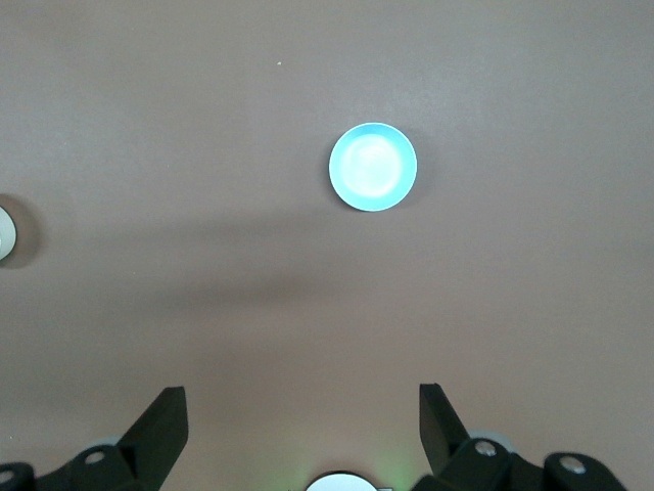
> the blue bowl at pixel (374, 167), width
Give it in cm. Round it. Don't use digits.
thirteen centimetres
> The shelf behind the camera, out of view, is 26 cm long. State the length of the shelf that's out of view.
The shelf is 26 cm long.
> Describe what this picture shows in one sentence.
A wrist or gripper camera looks down at a plain grey-brown surface with a round, pale blue bowl-like object on it, parts of other pale round objects at the edges, and black gripper fingers at the bottom.
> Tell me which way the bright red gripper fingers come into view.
The fingers are black, from the bottom.
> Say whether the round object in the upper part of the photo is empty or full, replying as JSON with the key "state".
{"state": "empty"}
